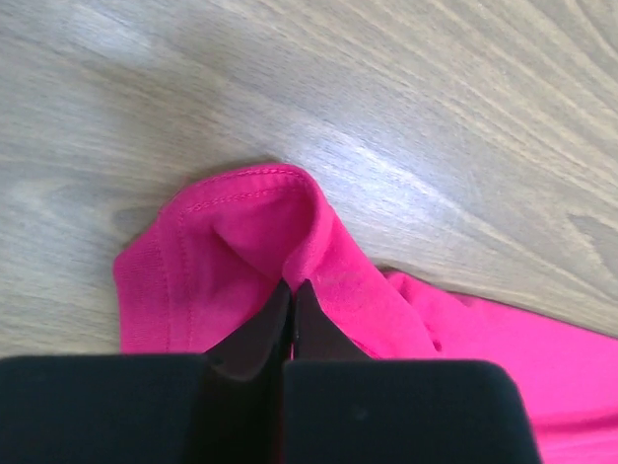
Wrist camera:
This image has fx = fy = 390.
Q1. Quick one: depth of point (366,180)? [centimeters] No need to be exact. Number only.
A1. 17

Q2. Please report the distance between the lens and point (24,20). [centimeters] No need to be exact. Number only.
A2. 11

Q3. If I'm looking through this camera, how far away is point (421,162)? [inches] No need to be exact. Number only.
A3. 7

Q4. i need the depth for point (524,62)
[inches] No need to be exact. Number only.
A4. 7

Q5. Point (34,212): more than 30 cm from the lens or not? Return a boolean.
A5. False

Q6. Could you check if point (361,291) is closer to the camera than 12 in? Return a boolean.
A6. True

